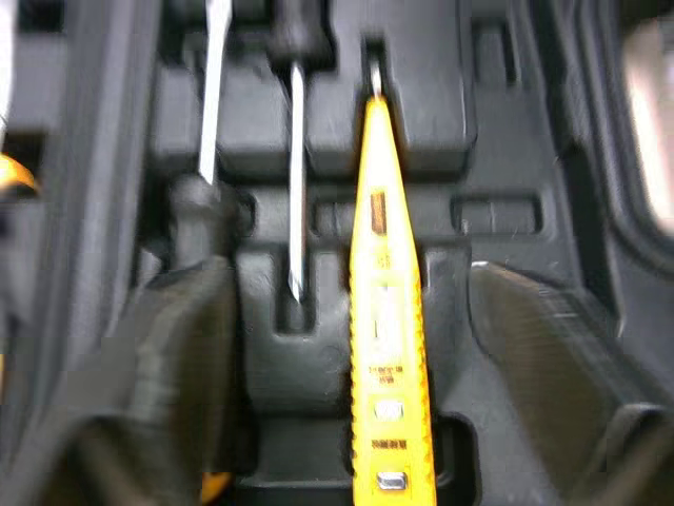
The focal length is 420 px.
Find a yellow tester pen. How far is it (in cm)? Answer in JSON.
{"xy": [394, 473], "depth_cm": 9.0}
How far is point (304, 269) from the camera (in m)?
0.113
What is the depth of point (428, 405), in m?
0.096
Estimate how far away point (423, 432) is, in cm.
9.2
